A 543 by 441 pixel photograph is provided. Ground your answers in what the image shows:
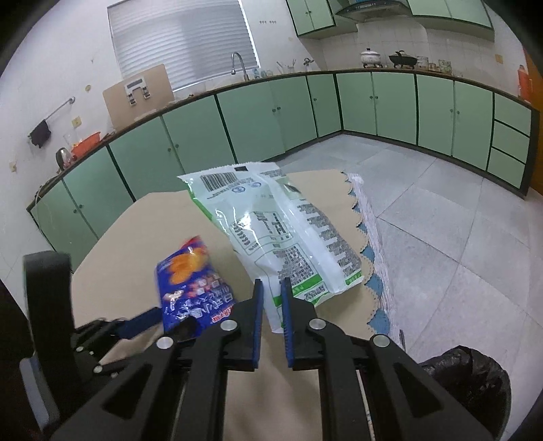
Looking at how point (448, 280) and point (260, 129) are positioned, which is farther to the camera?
point (260, 129)

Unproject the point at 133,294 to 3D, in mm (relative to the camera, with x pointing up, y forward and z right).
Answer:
(-85, 226, -186)

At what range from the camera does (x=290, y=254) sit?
0.14 metres

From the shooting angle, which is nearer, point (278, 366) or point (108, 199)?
point (278, 366)

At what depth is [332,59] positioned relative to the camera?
204.1cm

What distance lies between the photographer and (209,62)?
150.6 cm

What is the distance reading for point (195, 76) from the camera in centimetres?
151.5

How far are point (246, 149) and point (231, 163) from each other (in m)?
0.17

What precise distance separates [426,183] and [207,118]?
164.0 cm

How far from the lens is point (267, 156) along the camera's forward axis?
1782mm

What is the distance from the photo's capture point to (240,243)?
0.13 meters

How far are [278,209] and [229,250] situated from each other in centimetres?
11.7

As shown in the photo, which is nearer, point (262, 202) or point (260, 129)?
point (262, 202)

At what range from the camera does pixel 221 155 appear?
1.56 m

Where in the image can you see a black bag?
[471, 380]

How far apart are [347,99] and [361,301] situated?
7.736 ft

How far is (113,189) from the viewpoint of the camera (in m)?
1.17

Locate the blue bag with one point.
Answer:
(193, 281)

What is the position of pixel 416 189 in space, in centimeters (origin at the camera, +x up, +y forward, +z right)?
(26.3, 107.5, 91.4)
